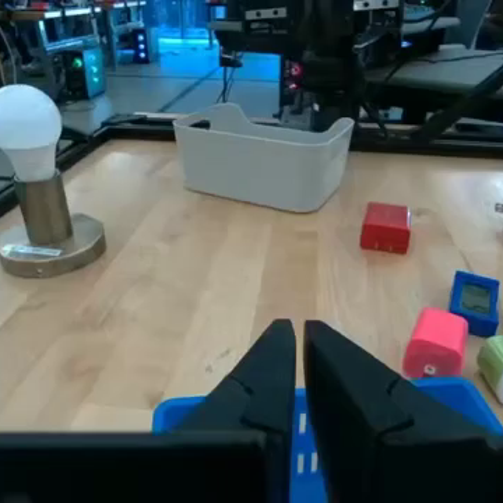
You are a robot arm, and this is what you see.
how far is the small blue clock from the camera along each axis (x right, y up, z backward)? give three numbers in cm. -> (18.3, -2.7, -37.2)
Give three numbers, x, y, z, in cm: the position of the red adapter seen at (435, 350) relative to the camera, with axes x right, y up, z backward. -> (11.5, -5.9, -28.5)
